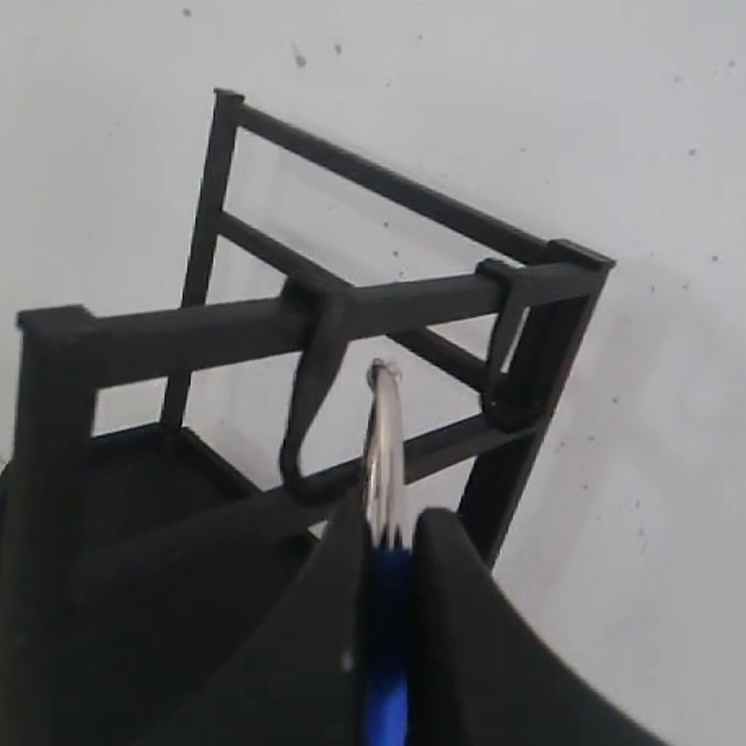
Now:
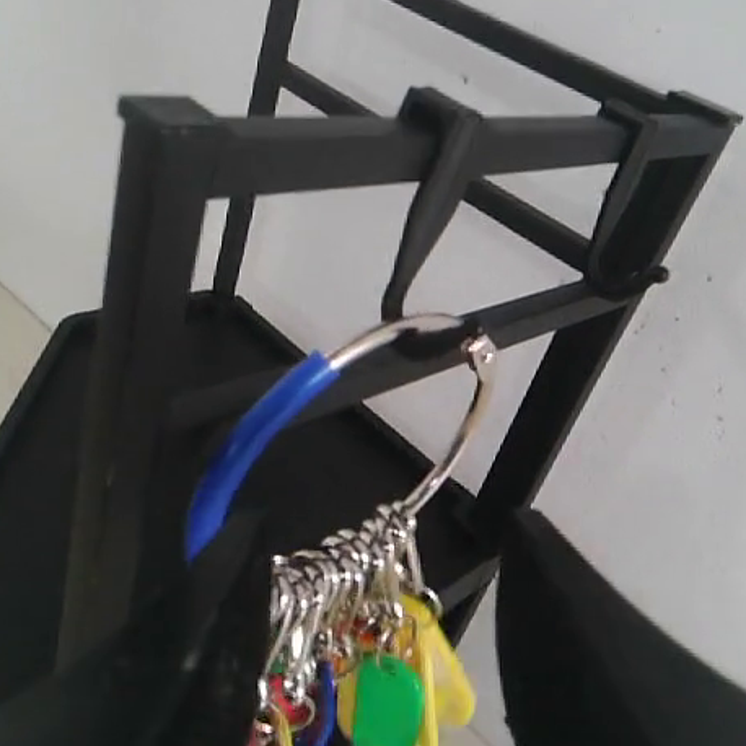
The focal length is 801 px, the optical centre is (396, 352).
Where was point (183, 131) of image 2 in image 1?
[70, 339]
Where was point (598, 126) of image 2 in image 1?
[472, 284]
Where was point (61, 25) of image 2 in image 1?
[16, 179]
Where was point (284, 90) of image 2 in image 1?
[221, 237]
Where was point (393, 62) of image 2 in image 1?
[320, 211]
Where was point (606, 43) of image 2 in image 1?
[505, 192]
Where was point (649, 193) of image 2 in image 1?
[539, 330]
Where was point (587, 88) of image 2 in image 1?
[481, 238]
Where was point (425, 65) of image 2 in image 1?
[349, 213]
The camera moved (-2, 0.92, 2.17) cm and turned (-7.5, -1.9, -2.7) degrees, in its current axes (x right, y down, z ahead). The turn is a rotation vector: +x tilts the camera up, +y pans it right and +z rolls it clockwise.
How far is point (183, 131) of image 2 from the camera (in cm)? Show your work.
In image 1: (70, 339)
Lens distortion: small
Without the rotation = (70, 339) rotated by (7.5, 1.9, 2.7) degrees = (100, 219)
Disparity in y = 219 - 131 = 88 px
Pixels from centre = 219 - 352 = -133 px
Depth = (focal length * move down - pixels from centre * move ahead) / disparity = (801 * 0.92 - (-133) * 2.17) / 88 = (736.92 - (-288.61)) / 88 = 1025.53 / 88 = 11.7 cm
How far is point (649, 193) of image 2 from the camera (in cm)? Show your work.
In image 1: (539, 330)
Lens distortion: small
Without the rotation = (539, 330) rotated by (7.5, 1.9, 2.7) degrees = (572, 231)
Disparity in x = 572 - 649 = -77 px
Pixels from centre = 572 - 396 = 176 px
Depth = (focal length * move right - pixels from centre * move ahead) / disparity = (801 * (-2) - 176 * 2.17) / (-77) = (-1602 - 381.92) / (-77) = -1983.92 / (-77) = 25.8 cm
